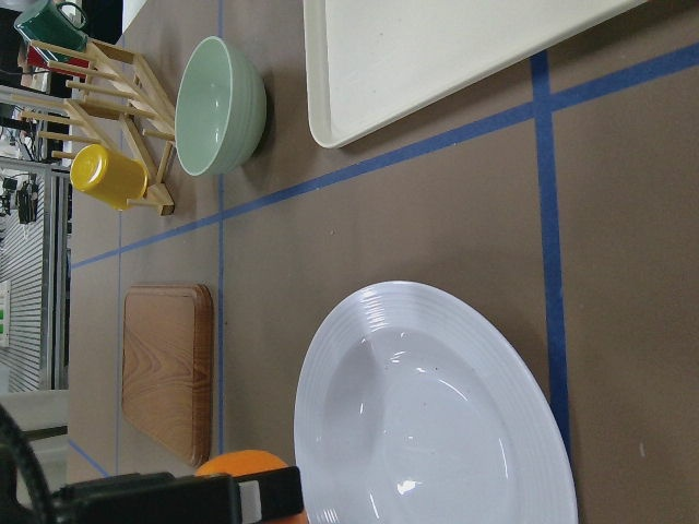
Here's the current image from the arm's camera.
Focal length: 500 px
Between the spot at pixel (487, 80) and the spot at pixel (594, 498), the one lying at greater depth is the spot at pixel (487, 80).
